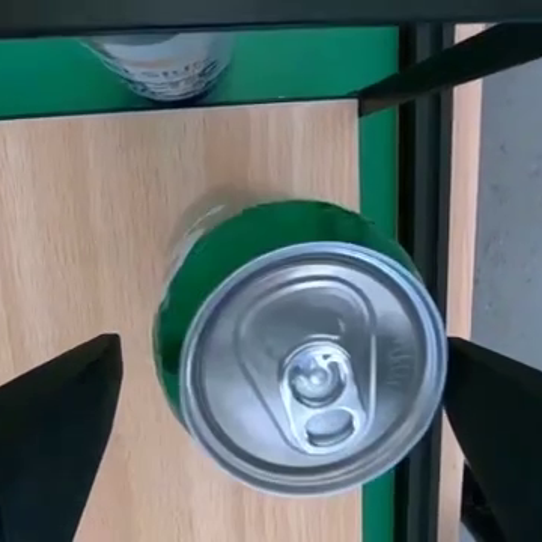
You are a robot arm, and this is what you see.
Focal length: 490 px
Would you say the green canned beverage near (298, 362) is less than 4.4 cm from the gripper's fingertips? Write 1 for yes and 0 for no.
1
